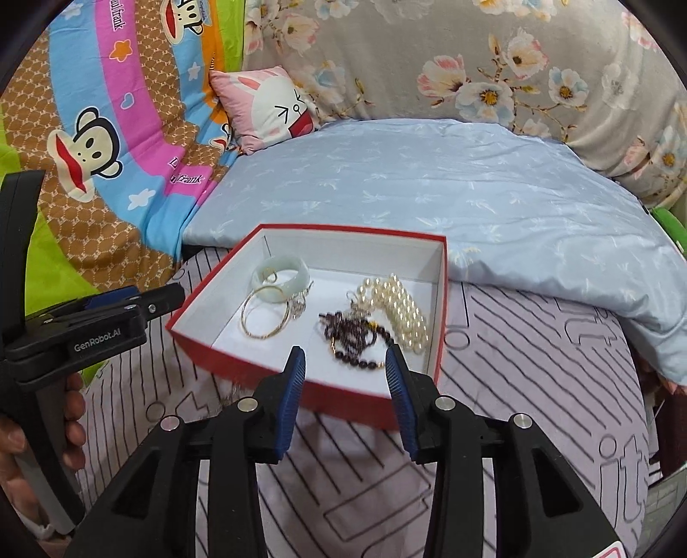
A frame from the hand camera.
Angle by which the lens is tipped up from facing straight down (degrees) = 49
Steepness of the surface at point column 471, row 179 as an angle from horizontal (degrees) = 1
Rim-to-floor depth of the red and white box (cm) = 6.2
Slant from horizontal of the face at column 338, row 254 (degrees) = 86
